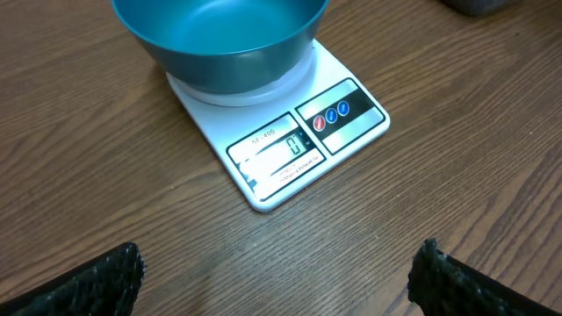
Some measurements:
[request] The blue bowl at <226, 44> — how much sideways and how much up or down to line up? Measure in cm. Return JSON. Use signs: + is left and down.
[reply] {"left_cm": 5.2, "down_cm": -5.1}
[request] How far are the tips of the gripper jaws from the scale at <284, 130>? Measure in cm. Return JSON.
[reply] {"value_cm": 16.5}
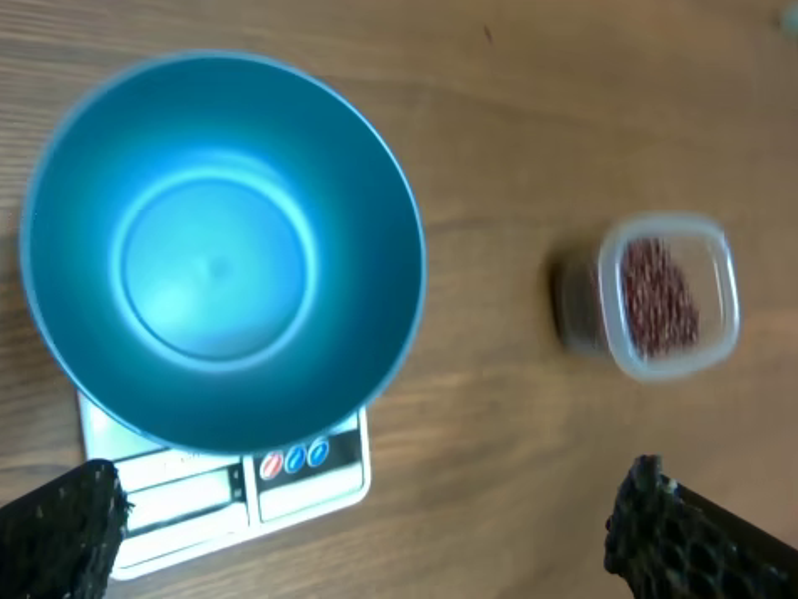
[request] The scale at <213, 500> — how much sideways and how much up or down to line up? Measure in cm. Return JSON. Use signs: + is left and down.
[reply] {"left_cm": 8.7, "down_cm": 15.1}
[request] How far are the tips of the gripper jaws from the blue bowl at <225, 269>? Measure in cm. Return JSON.
[reply] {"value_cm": 20.6}
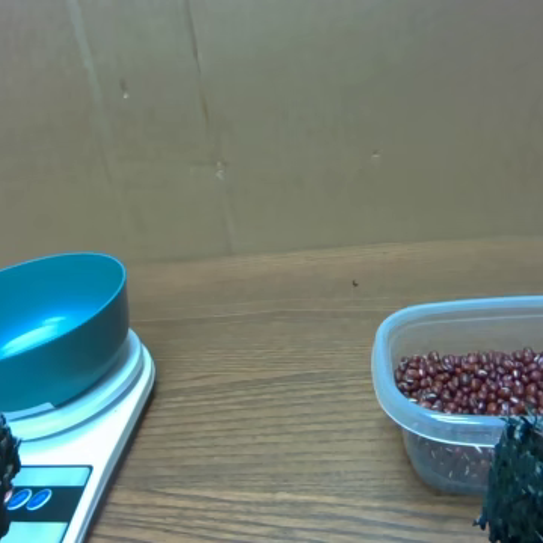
[request] How far are the tips of the gripper jaws from the blue bowl at <39, 315>? Measure in cm. Return JSON.
[reply] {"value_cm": 40.4}
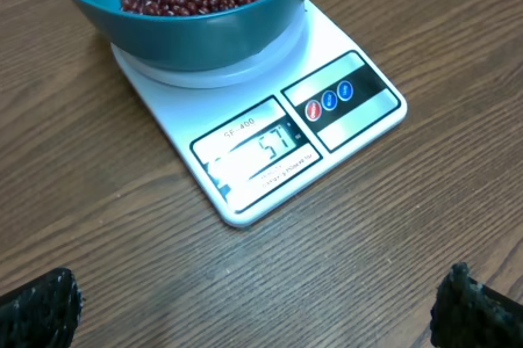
[request] How far are the tips of the gripper jaws from the scale at <266, 120>? Measure in cm. Return JSON.
[reply] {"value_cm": 16.5}
